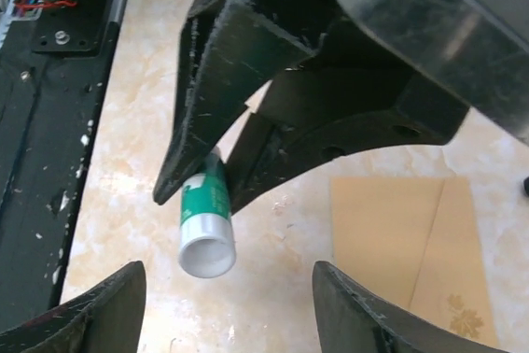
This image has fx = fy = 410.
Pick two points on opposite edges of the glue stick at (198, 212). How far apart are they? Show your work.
Physical size ≈ 1.8 cm
Edge pixels: (180, 212), (229, 212)
Size in pixels = 229 - 180 = 49 px
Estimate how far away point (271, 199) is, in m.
0.33
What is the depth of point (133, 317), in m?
0.13
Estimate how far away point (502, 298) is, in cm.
29.2
